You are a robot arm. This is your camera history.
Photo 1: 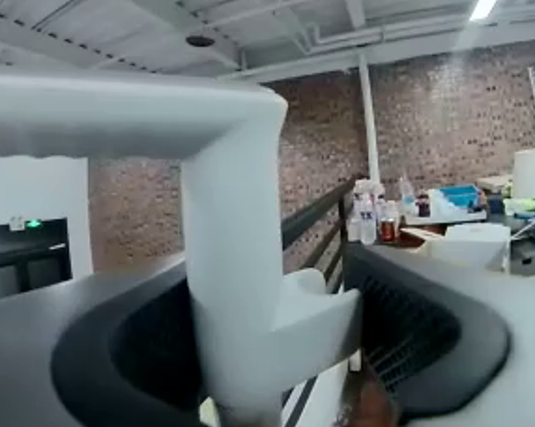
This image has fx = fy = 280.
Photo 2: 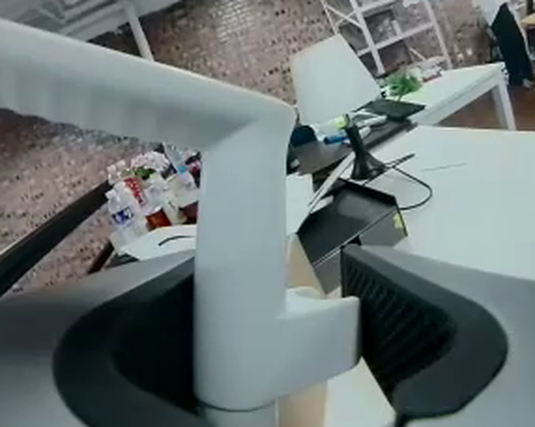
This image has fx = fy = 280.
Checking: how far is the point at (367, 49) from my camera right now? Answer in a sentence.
From where the picture was taken, the point at (367, 49) is about 9.1 ft away.
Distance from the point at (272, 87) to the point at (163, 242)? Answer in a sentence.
distance from the point at (163, 242) to the point at (272, 87) is roughly 9.3 ft
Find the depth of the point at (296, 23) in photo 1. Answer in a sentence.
Relative to the camera, the point at (296, 23) in photo 1 sits at a depth of 8.5 ft.
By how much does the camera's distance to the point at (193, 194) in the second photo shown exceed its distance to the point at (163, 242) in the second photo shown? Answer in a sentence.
With the point at (163, 242) in the second photo shown set to zero depth, the point at (193, 194) in the second photo shown sits at 1.4 ft.
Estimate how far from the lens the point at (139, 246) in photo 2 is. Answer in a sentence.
The point at (139, 246) in photo 2 sits 1.8 ft from the camera.
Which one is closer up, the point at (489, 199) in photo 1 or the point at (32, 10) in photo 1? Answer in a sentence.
For the point at (489, 199) in photo 1 versus the point at (32, 10) in photo 1, closer to the camera is the point at (489, 199) in photo 1.
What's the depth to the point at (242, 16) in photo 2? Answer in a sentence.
The distance between the lens and the point at (242, 16) in photo 2 is 8.6 ft.
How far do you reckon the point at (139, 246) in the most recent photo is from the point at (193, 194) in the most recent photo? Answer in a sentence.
The actual distance between the point at (139, 246) in the most recent photo and the point at (193, 194) in the most recent photo is close to 1.5 ft.
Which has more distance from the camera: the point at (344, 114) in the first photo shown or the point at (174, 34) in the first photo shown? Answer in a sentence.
Between the point at (344, 114) in the first photo shown and the point at (174, 34) in the first photo shown, the one that lies farther from the camera is the point at (344, 114) in the first photo shown.
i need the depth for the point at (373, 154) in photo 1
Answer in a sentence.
Along the camera's viewing axis, the point at (373, 154) in photo 1 is 10.8 ft out.
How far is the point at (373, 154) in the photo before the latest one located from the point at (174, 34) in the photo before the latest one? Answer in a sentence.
In the real scene, the point at (373, 154) in the photo before the latest one and the point at (174, 34) in the photo before the latest one are separated by 9.0 ft, point to point.
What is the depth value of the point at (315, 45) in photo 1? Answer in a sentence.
The point at (315, 45) in photo 1 appears at a camera distance of 10.1 ft.
